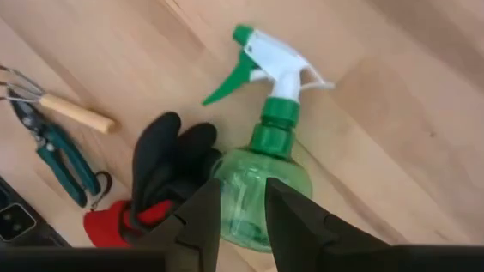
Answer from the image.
Q1. A tray lid slides in from the camera's right side. Which is hidden first: the tool handle at <57, 103> or the green spray bottle at <255, 162>?
A1. the green spray bottle

Q2. If you push the tool handle at <57, 103> sideways from its right side, as seen from the camera, does it move away from the gripper or toward the gripper?
A2. away from the gripper

